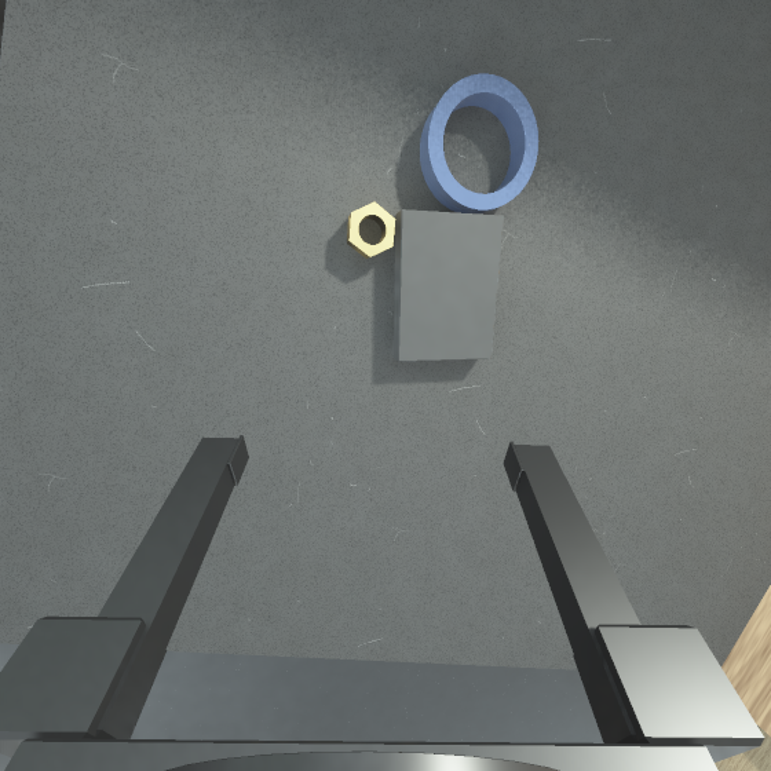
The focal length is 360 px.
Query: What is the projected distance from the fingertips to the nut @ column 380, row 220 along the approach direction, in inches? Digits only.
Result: 9.5
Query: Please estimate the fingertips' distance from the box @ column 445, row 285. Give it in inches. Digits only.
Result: 9.1
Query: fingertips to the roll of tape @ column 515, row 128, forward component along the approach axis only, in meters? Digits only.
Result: 0.293
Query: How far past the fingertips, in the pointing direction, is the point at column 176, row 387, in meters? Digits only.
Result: 0.165
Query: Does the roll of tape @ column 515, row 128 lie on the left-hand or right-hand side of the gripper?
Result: right
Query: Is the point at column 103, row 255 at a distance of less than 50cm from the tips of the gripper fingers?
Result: Yes
